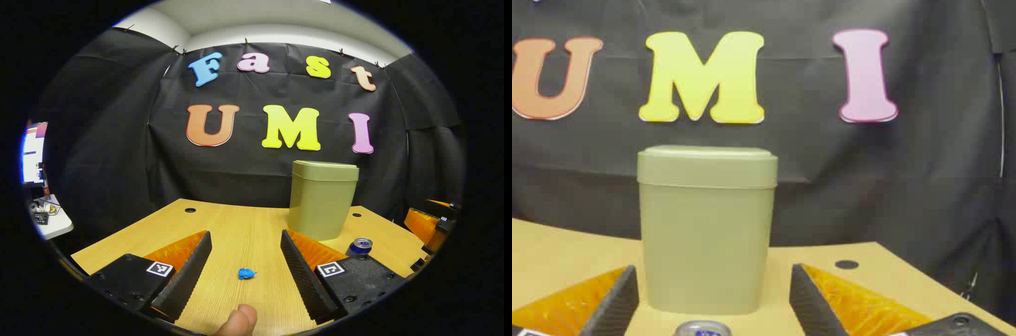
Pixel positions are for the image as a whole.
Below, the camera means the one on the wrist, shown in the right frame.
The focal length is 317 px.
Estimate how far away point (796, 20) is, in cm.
88.2
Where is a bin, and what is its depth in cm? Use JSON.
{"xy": [705, 231], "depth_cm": 42.7}
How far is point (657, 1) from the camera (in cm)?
93.1
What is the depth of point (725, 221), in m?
0.427
